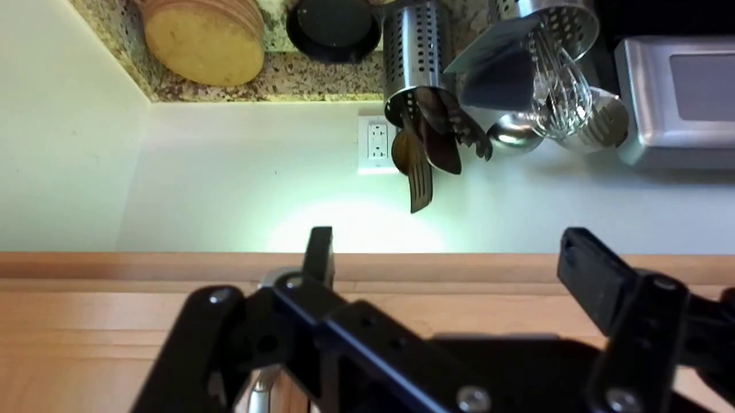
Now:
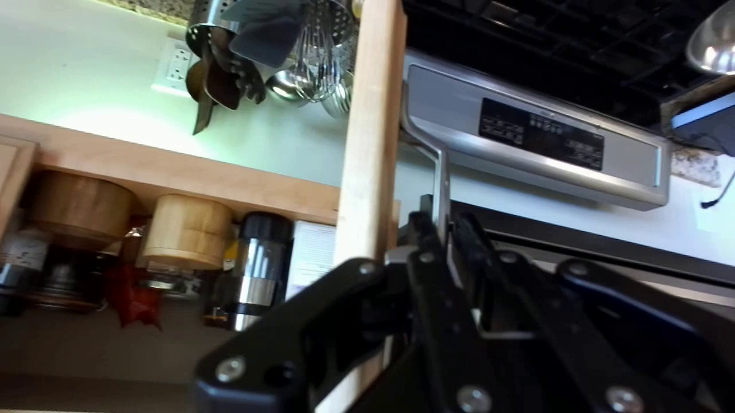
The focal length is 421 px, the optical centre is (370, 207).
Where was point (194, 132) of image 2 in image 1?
[412, 209]
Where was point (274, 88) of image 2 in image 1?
[500, 137]
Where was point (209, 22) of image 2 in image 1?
[407, 85]
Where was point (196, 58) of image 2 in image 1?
[395, 129]
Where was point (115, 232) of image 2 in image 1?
hidden
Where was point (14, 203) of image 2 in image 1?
hidden
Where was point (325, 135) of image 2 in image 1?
[556, 176]
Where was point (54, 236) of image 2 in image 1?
hidden
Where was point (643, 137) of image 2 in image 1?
out of view
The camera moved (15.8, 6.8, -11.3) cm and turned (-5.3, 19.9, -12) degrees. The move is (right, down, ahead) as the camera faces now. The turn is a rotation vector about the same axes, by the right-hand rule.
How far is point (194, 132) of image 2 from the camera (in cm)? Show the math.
Match in image 1: (412, 209)
Lens distortion: small
Corrected for the turn = (412, 209) rotated by (5.3, -19.9, 12) degrees = (267, 163)
Parallax in x = 267 - 194 = 73 px
Pixels from centre = 267 - 370 = -103 px
Depth = (focal length · move right - pixels from centre · move ahead) / parallax = (421 · 15.8 - (-103) · (-11.3)) / 73 = (6651.8 - 1163.9) / 73 = 5487.9 / 73 = 75.2 cm
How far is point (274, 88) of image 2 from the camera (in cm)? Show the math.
Match in image 1: (500, 137)
Lens distortion: small
Corrected for the turn = (500, 137) rotated by (5.3, -19.9, 12) degrees = (367, 114)
Parallax in x = 367 - 274 = 93 px
Pixels from centre = 367 - 370 = -3 px
Depth = (focal length · move right - pixels from centre · move ahead) / parallax = (421 · 15.8 - (-3) · (-11.3)) / 93 = (6651.8 - 33.9) / 93 = 6617.9 / 93 = 71.2 cm
